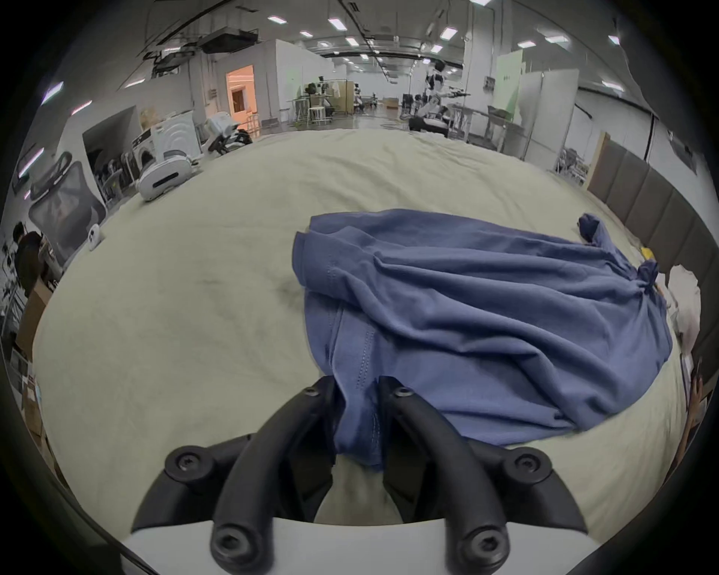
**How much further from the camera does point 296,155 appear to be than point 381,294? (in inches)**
Around 10.7 in, I think.

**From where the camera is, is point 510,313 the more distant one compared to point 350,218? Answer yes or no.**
no

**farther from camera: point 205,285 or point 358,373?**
I think point 205,285.

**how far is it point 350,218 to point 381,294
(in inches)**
About 3.0 in apart.

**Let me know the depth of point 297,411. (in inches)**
About 2.8 in.

